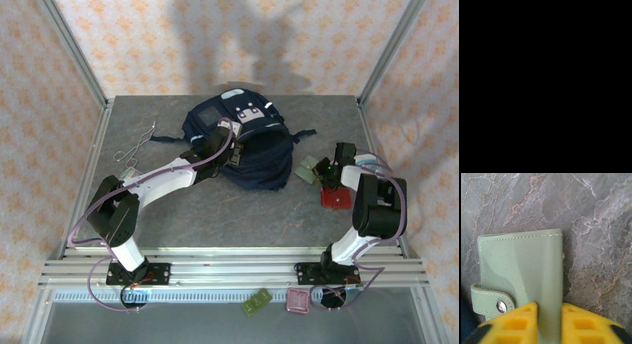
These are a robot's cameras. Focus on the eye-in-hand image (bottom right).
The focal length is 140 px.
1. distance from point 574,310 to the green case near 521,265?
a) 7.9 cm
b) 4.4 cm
b)
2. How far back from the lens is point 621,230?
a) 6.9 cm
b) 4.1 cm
a)
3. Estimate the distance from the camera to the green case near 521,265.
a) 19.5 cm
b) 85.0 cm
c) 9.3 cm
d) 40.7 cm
c)
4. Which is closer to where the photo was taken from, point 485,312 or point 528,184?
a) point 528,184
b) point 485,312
a)
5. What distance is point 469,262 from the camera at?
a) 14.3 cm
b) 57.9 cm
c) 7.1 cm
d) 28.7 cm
a)
